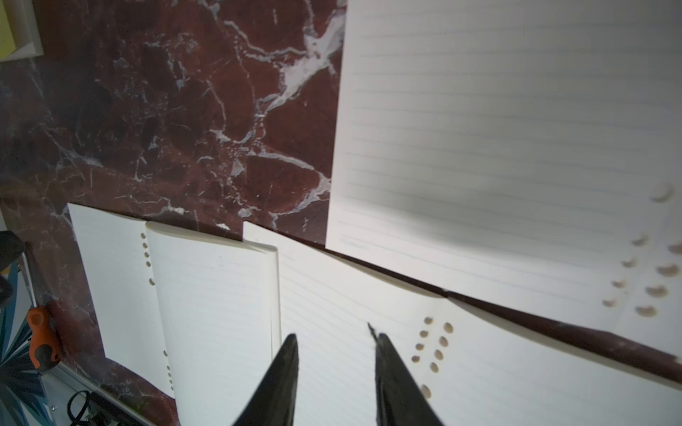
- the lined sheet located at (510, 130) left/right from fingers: right: 80 millimeters
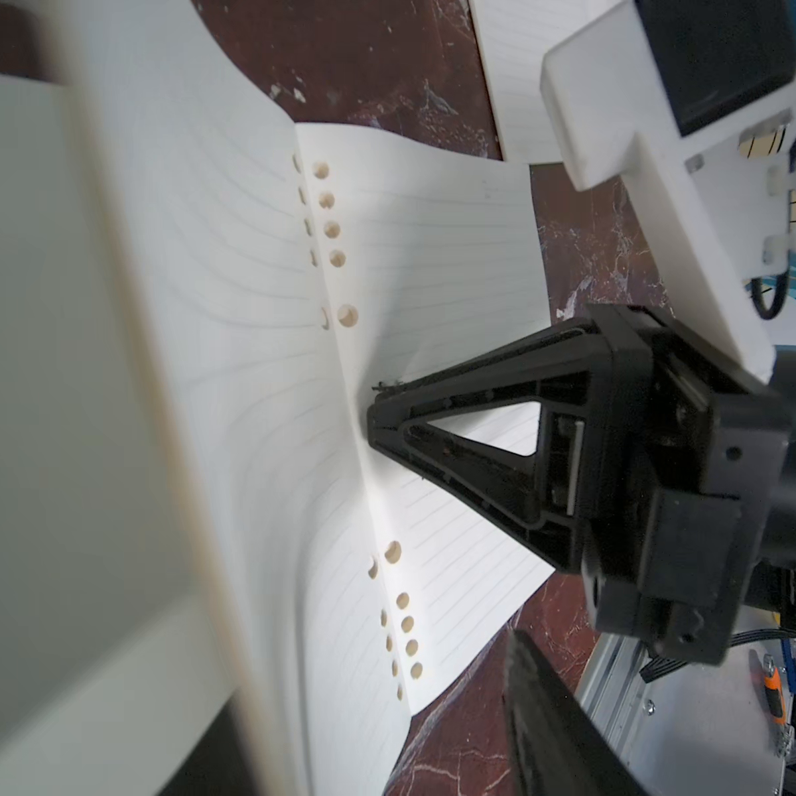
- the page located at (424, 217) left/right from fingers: right: 12 millimeters
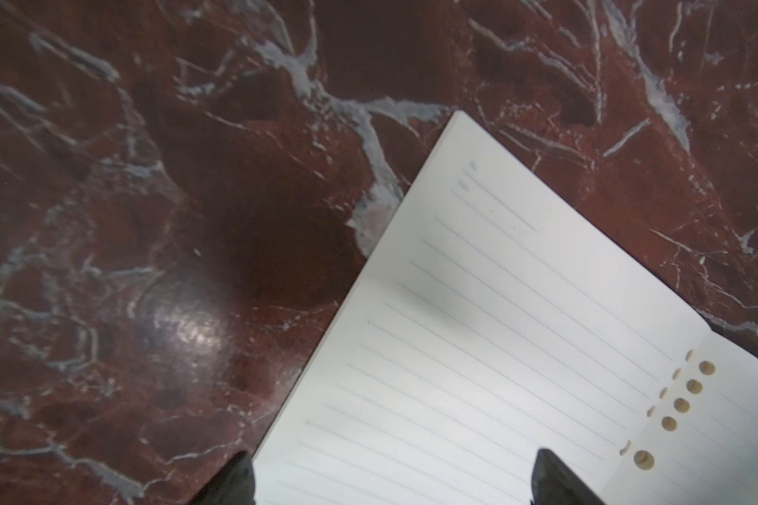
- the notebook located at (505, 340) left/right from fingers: right: 43 millimeters
